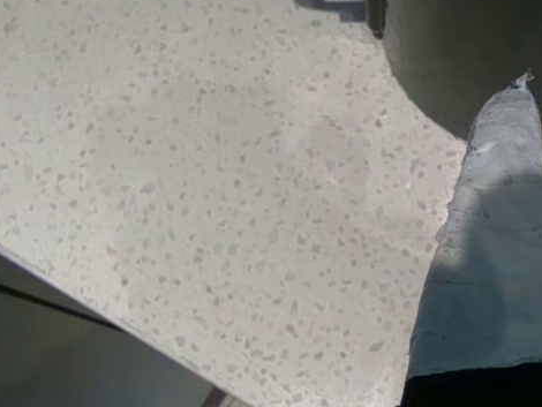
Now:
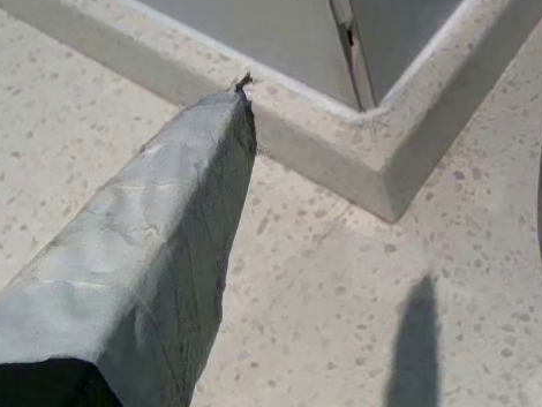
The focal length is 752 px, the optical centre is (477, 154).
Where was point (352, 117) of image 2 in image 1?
out of view
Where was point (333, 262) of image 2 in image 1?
out of view
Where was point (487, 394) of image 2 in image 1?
[232, 8]
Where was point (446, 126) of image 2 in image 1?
out of view
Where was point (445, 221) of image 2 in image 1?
out of view
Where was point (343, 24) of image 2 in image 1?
out of view
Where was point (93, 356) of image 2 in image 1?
on the gripper
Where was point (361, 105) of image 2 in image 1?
out of view
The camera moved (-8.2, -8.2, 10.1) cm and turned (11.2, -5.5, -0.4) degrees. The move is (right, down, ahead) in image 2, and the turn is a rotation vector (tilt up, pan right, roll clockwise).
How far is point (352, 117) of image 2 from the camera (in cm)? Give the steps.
Match in image 1: out of view, so can't triangulate
Depth: about 27.0 cm
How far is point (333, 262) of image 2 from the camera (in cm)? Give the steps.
Match in image 1: out of view, so can't triangulate
Depth: about 28.6 cm
